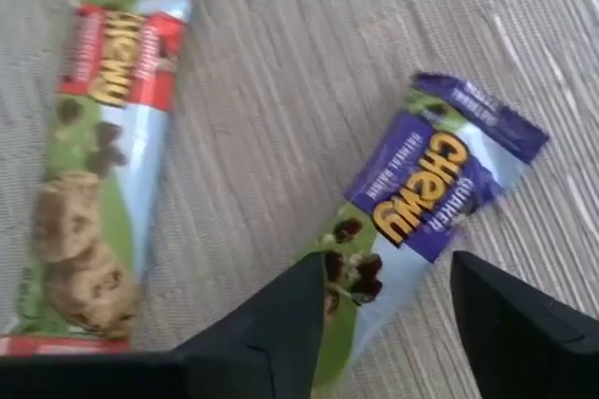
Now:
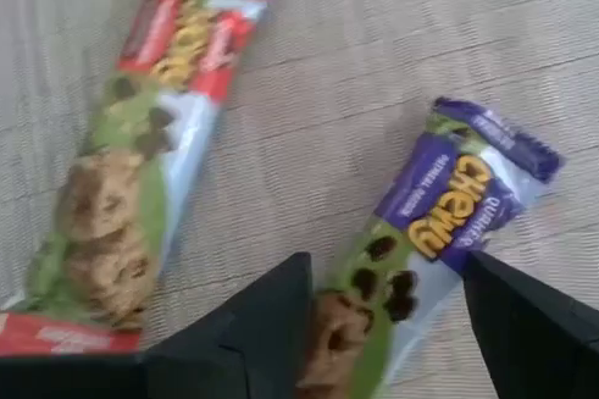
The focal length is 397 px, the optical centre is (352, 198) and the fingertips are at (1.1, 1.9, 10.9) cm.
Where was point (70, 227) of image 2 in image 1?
[44, 251]
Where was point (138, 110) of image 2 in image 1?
[84, 131]
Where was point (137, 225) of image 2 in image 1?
[103, 240]
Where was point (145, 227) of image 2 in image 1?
[111, 241]
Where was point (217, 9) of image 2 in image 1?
[144, 15]
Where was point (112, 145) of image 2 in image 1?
[67, 169]
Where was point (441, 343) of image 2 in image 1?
[405, 325]
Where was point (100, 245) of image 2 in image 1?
[74, 264]
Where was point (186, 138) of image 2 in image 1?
[136, 150]
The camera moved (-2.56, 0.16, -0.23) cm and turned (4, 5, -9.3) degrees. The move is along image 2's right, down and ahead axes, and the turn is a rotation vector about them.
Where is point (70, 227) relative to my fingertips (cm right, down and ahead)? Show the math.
In image 1: (44, 251)
Lens distortion: small
With the camera's turn undone = (44, 251) rotated by (-4, -5, 9.3) degrees = (-26, 227)
Parallax in x = -26 − 70 = -96 px
Pixels from centre = -26 − 352 = -378 px
Depth = (focal length × move right − pixels from centre × move ahead) ÷ parallax = (397 × (-2.56) − (-378) × (-0.23)) ÷ (-96) = (-1016.32 − 86.94) ÷ (-96) = -1103.26 ÷ (-96) = 11.5 cm
Right of the camera ≈ -8.3 cm
Down from the camera ≈ 0.9 cm
From the fingertips = (right, down, depth) − fingertips = (-8.3, 0.9, 11.5) − (1.1, 1.9, 10.9) = (-9.4, -1.0, 0.6) cm
Between the fingers? no
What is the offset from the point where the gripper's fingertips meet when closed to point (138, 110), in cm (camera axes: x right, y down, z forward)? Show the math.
In image 1: (84, 131)
Lens distortion: small
With the camera's turn undone = (84, 131) rotated by (-4, -5, 9.3) degrees = (48, 108)
Parallax in x = 48 − 138 = -90 px
Pixels from centre = 48 − 352 = -304 px
Depth = (focal length × move right − pixels from centre × move ahead) ÷ parallax = (397 × (-2.56) − (-304) × (-0.23)) ÷ (-90) = (-1016.32 − 69.92) ÷ (-90) = -1086.24 ÷ (-90) = 12.1 cm
Right of the camera = (x − centre x) × depth ÷ focal length = (138 − 352) × 12.1 ÷ 397 = -6.5 cm
Down from the camera = (y − centre y) × depth ÷ focal length = (110 − 198) × 12.1 ÷ 397 = -2.7 cm
From the fingertips = (right, down, depth) − fingertips = (-6.5, -2.7, 12.1) − (1.1, 1.9, 10.9) = (-7.6, -4.6, 1.2) cm
Between the fingers? no
